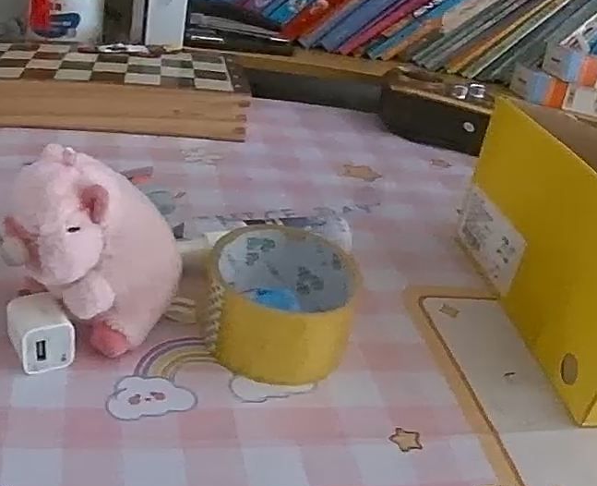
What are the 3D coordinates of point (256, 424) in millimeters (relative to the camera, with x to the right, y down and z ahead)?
(-20, 85, 316)

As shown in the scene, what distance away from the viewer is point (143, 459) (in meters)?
0.28

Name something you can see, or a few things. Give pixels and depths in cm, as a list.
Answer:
- pink checked tablecloth (100,455): 28.0 cm
- wooden chessboard box (89,89): 57.5 cm
- pink plush pig (94,236): 30.2 cm
- white charger cube (40,334): 30.8 cm

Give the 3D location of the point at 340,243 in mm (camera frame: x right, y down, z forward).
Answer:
(26, 0, 433)

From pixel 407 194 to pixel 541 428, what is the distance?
282 millimetres

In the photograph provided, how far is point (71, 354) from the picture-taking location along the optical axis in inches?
12.73

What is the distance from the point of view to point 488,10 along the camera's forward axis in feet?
2.79

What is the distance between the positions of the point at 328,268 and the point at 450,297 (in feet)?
0.35

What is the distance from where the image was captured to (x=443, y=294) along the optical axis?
1.501 feet

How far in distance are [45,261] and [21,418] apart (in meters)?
0.07

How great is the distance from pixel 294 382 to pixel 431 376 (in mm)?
82

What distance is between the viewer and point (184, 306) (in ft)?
1.24

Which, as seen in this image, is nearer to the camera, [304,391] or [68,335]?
[68,335]

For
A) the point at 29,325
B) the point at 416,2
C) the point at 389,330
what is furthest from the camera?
the point at 416,2

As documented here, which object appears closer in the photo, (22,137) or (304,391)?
(304,391)

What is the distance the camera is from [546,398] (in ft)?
1.24

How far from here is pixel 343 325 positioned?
34.9cm

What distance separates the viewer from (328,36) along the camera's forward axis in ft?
2.73
